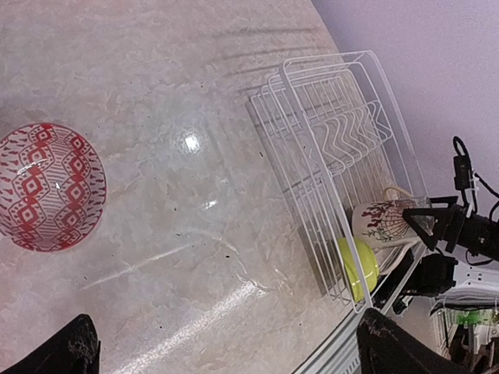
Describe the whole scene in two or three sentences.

A pale, shiny, marbled tabletop holds a round red-patterned dish on the left and a white drying rack on the right. The rack contains a yellow-green dish and another patterned dish. Part of a black robotic device is visible beyond the rack, and dark gripper tips show along the bottom edge.

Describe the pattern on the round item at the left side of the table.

Red and white geometric bands

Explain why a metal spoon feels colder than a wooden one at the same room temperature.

Metal conducts heat away from your skin faster than wood does.

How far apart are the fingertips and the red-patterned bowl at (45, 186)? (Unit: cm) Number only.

26.5

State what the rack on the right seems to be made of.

White-coated metal wire

